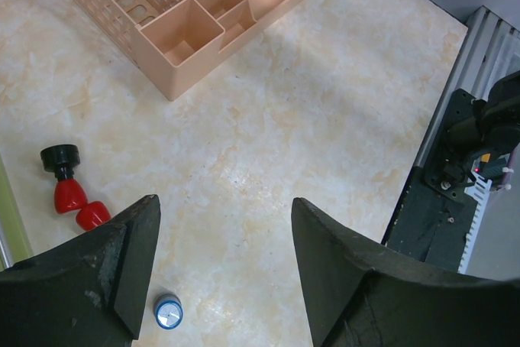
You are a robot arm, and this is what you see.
**Question:** Counting pixel columns from the left edge, does the red stamp come after the middle column?
**Answer:** No

**Question:** Sorting detections by x ascending, would the red stamp come after or before an object sitting exactly at the image centre?
**Answer:** Before

**Question:** Cropping away the upper part of the picture bit by bit, which of the red stamp or the small blue cap at column 167, row 311 is the last to remain?
**Answer:** The small blue cap

**Question:** Within the frame, could more equal-width items be lined up side by side to the left of the small blue cap at column 167, row 311 than to its right?
**Answer:** No

**Question:** If this photo were turned upside down, which would then appear higher in it: the small blue cap at column 167, row 311 or the red stamp?
**Answer:** The small blue cap

**Question:** If this photo were flipped left to right, which half would the small blue cap at column 167, row 311 appear in, right or left?
**Answer:** Right

